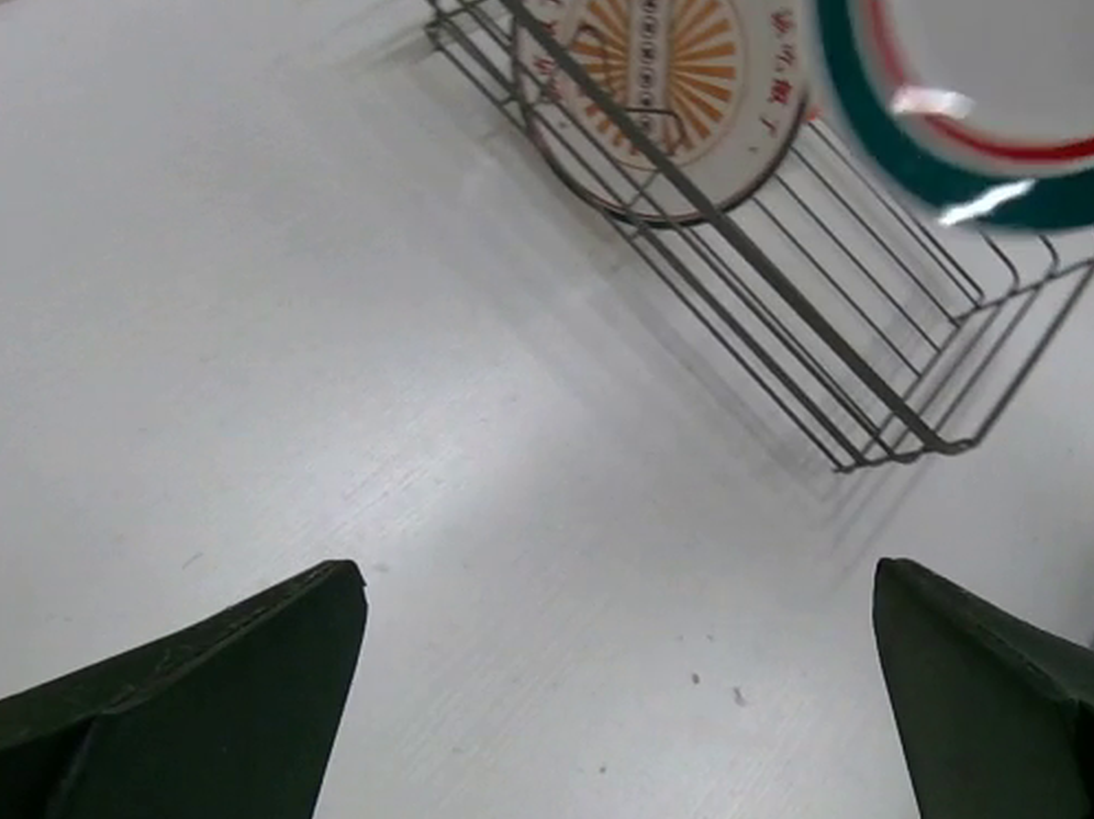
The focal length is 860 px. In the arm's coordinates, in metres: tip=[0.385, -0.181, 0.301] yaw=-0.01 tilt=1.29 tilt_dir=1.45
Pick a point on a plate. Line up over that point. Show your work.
Plate: at (1031, 86)
Spot straight below the gripper: (401, 734)
Offset right in the image ≈ 0.139 m
Offset up in the image ≈ 0.174 m
Image right, in the arm's axes = (cos(yaw), sin(yaw)) = (cos(-0.01), sin(-0.01)) = (1.000, -0.010)
Image up, in the arm's axes = (-sin(yaw), cos(yaw)) = (0.010, 1.000)
Move = offset right × image right + offset up × image up = 0.139 × (1.000, -0.010) + 0.174 × (0.010, 1.000) = (0.141, 0.173) m
Target = tip + move = (0.385, -0.181) + (0.141, 0.173) = (0.526, -0.008) m
Distance to move = √(0.141² + 0.173²) = 0.223 m
Lined up to begin with (within 0.02 m)? 0.223 ≥ 0.02, so no
